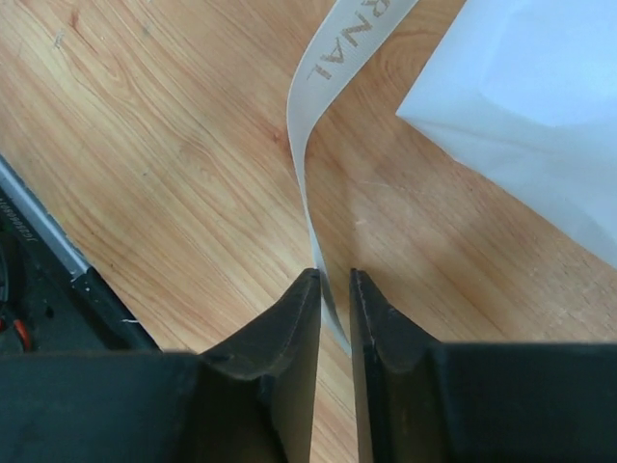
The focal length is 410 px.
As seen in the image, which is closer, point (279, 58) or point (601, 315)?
point (601, 315)

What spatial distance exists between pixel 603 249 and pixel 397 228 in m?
0.066

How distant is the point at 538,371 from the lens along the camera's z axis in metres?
0.031

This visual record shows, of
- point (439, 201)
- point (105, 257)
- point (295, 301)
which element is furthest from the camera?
point (105, 257)

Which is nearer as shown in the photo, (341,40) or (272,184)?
(341,40)

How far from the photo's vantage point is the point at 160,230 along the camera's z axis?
191mm

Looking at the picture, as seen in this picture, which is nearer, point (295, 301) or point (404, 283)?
point (295, 301)

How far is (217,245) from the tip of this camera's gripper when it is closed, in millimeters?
52

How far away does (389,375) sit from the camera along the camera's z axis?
0.056m

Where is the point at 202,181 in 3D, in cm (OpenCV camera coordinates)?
(-4.4, -2.1, 17.8)

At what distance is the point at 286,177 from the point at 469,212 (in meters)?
0.069

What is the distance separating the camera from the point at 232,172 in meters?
0.171

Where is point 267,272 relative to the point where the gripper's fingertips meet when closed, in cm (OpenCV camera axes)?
(-2.1, -0.1, 1.9)

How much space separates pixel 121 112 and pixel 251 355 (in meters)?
0.160

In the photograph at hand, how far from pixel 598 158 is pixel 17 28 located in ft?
0.868

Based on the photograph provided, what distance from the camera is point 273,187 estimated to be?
16.3 cm

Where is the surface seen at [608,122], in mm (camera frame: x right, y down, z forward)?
(58, -21, 75)

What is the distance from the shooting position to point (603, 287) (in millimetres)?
117

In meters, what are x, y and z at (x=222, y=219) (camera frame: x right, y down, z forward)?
(-0.036, -0.005, 0.175)

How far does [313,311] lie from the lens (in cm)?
12.9

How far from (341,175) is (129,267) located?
0.116 metres

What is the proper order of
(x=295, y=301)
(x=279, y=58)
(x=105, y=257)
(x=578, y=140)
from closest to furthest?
(x=578, y=140), (x=295, y=301), (x=279, y=58), (x=105, y=257)

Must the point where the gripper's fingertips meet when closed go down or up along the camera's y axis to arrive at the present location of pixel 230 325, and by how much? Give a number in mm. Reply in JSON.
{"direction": "down", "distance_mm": 23}

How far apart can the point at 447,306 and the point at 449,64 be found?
0.082 metres

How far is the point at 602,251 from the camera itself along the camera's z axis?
8.8 cm

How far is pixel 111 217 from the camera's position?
20.3 cm

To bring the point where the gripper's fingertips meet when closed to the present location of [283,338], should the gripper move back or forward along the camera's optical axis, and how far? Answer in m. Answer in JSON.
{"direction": "back", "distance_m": 0.064}
